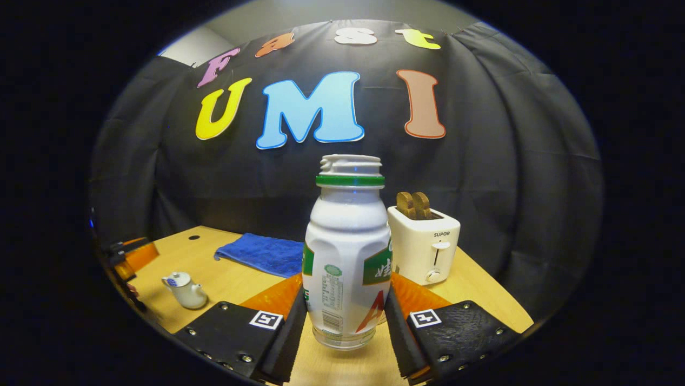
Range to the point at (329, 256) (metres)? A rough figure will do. 0.08 metres.
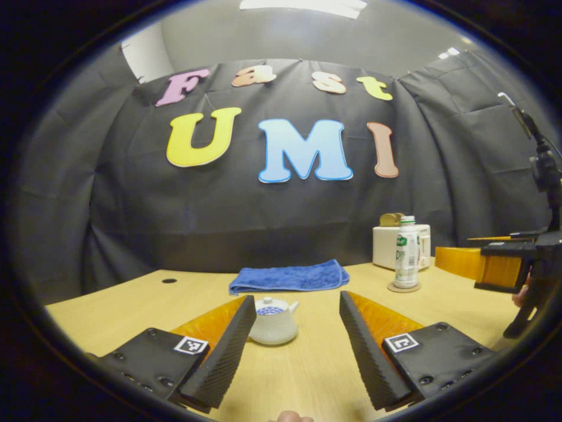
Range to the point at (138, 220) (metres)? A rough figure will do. 0.67 metres.
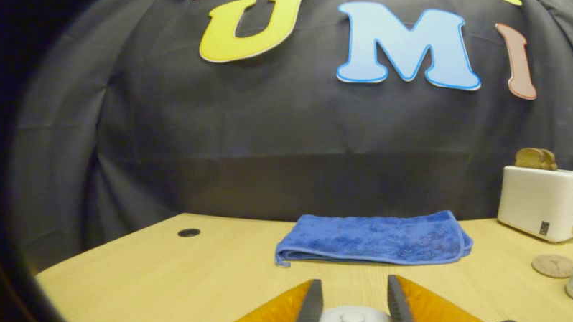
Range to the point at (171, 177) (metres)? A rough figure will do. 0.67 metres.
